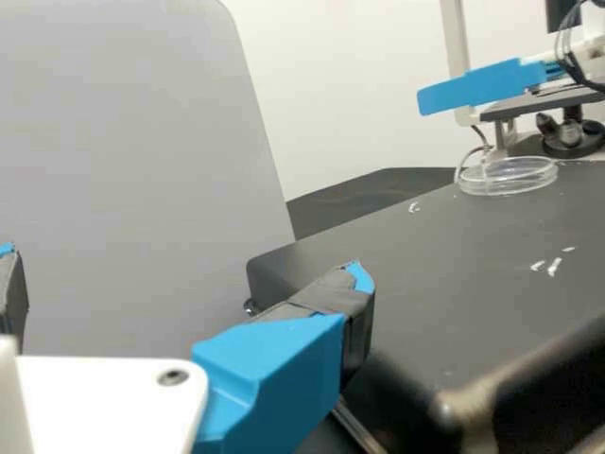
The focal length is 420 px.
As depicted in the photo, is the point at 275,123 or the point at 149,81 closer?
the point at 149,81

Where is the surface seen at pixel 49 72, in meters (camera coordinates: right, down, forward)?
(-0.173, -0.107, 0.295)

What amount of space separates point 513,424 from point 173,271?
26.3cm

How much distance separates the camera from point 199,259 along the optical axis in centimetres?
35.2

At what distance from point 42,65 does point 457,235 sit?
1.005ft

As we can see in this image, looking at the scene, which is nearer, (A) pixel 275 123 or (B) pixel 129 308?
(B) pixel 129 308

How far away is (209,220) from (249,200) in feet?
0.13

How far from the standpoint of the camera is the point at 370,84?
1131mm

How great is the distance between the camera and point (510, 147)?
1.877ft

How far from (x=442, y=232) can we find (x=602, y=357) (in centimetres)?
14.3

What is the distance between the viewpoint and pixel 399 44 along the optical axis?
1045 millimetres

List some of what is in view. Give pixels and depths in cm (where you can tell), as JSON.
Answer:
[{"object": "black box", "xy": [473, 283], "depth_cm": 22.4}, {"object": "clear petri dish", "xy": [509, 173]}]

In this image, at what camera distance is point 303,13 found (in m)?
1.05

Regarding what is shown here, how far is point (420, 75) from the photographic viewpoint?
3.386ft

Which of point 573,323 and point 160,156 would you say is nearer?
point 573,323

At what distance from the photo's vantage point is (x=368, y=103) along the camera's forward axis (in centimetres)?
115.2

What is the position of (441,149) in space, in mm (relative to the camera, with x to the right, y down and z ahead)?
(351, -195, 1053)

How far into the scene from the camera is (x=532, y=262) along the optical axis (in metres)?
0.23
